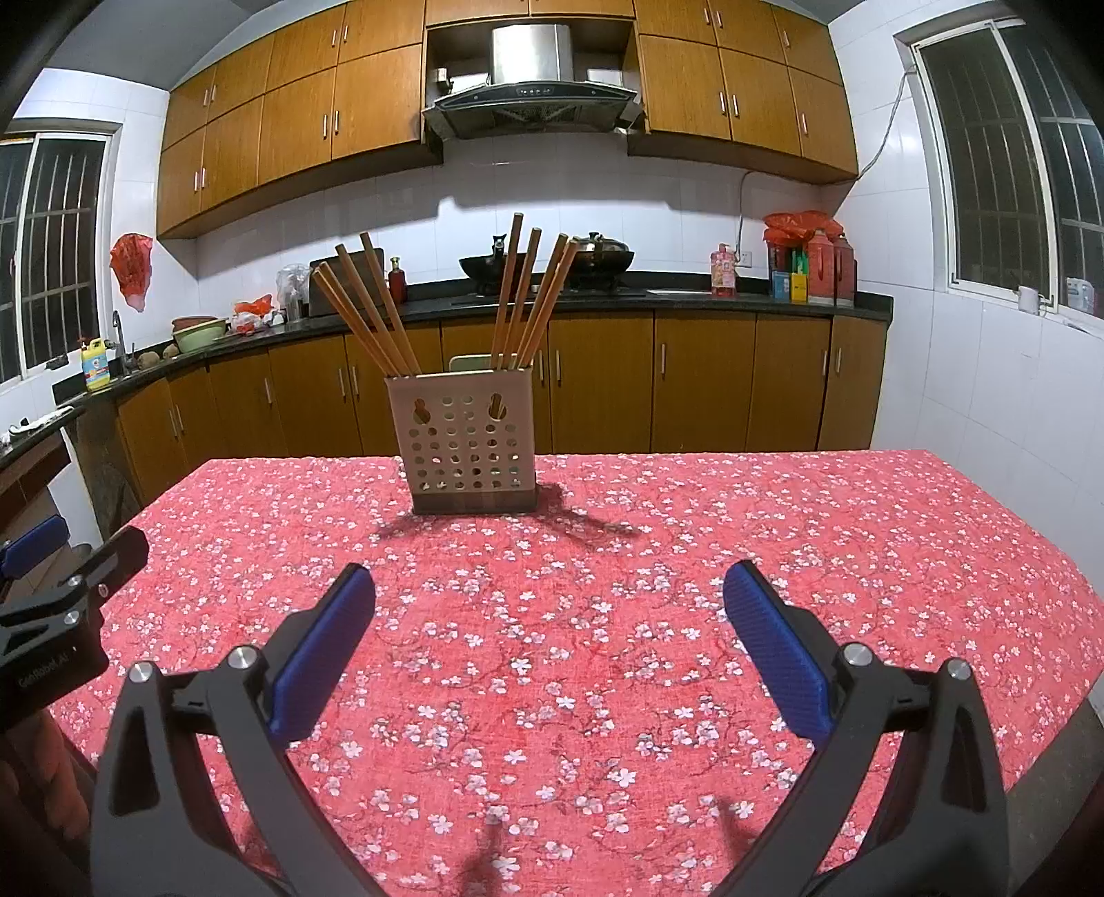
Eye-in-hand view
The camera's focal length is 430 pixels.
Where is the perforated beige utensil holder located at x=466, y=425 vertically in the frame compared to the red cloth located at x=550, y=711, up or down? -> up
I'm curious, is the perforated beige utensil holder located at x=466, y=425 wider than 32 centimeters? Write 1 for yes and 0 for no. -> 0
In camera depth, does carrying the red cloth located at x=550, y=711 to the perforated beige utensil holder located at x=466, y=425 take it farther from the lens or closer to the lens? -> farther
